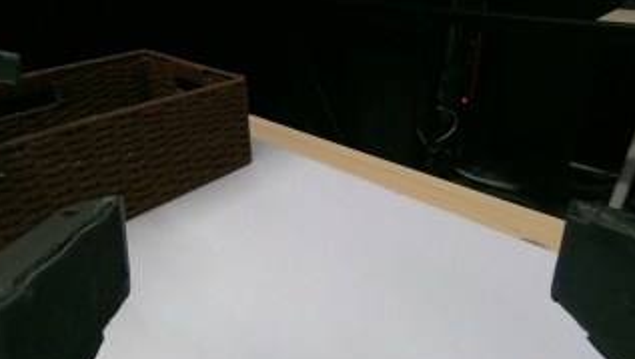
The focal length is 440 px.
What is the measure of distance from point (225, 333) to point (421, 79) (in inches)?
56.34

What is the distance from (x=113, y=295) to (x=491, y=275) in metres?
0.376

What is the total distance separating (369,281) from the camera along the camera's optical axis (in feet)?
1.288

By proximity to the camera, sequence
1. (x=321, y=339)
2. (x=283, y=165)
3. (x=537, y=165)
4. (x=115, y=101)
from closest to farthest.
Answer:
1. (x=321, y=339)
2. (x=283, y=165)
3. (x=115, y=101)
4. (x=537, y=165)

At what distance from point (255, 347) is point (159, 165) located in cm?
25.1

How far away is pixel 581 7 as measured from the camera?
1332 mm

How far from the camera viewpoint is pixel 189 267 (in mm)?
412

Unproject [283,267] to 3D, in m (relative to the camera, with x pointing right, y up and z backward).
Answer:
(-0.033, -0.083, -0.413)

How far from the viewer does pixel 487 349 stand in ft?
1.075

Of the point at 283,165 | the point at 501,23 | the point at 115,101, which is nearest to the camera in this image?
the point at 283,165

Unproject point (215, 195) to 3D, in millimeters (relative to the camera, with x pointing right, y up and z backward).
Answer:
(-126, -20, -528)

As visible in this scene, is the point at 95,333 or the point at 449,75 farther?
the point at 449,75

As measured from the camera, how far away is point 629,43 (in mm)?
904

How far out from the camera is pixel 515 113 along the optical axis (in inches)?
60.66

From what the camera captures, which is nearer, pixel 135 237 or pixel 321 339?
pixel 321 339

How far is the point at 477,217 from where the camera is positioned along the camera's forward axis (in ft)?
1.686

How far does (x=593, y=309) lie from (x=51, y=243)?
90mm

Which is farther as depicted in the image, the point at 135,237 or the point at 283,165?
the point at 283,165

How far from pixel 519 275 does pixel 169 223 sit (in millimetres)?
356

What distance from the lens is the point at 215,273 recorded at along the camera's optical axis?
0.406m

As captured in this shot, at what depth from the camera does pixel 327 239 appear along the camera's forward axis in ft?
1.470

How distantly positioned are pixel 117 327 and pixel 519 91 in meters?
1.490

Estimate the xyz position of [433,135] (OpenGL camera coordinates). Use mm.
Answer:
(470, 180, -1799)
